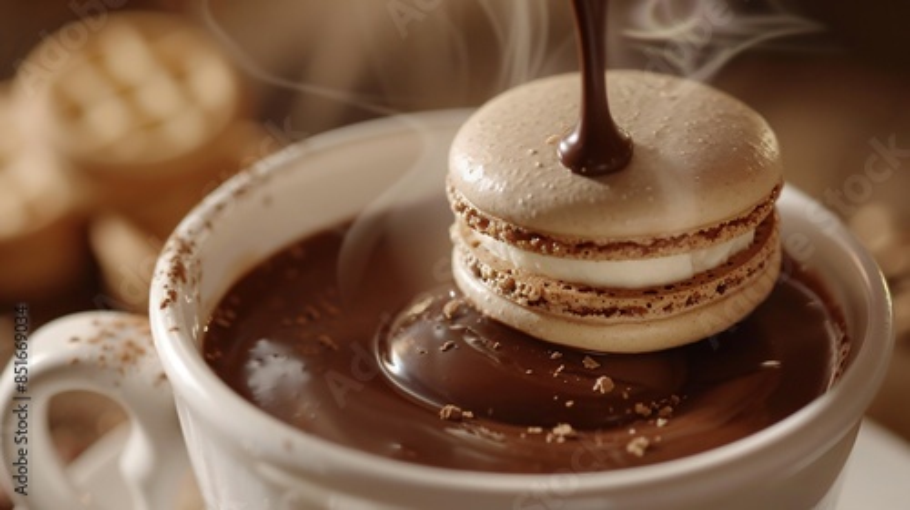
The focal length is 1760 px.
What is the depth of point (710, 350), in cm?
24.6
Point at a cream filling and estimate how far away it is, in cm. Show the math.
Pixel: (619, 266)
Endpoints: (485, 248), (754, 237)
Apparent span = sqrt((754 - 485)**2 + (248 - 237)**2) = 269 px
Physical span ~ 3.6 cm
Distance from the camera = focal length * physical span / apparent span = 1760 * 3.6 / 269 = 23.6 cm
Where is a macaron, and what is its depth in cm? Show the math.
Pixel: (617, 221)
Endpoints: (457, 217), (774, 214)
Apparent span = sqrt((774 - 457)**2 + (217 - 214)**2) = 317 px
Physical span ~ 4.3 cm
Distance from the camera = focal length * physical span / apparent span = 1760 * 4.3 / 317 = 23.9 cm
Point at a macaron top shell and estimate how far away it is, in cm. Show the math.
Pixel: (634, 199)
Endpoints: (452, 163), (779, 159)
Apparent span = sqrt((779 - 452)**2 + (163 - 159)**2) = 327 px
Physical span ~ 4.4 cm
Distance from the camera = focal length * physical span / apparent span = 1760 * 4.4 / 327 = 23.7 cm
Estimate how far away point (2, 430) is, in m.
0.255
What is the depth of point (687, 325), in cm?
23.9
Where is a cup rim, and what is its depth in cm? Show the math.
Pixel: (395, 470)
Endpoints: (155, 334), (870, 399)
Apparent span = sqrt((870 - 155)**2 + (399 - 334)**2) = 718 px
Physical span ~ 9.3 cm
Distance from the camera = focal length * physical span / apparent span = 1760 * 9.3 / 718 = 22.8 cm
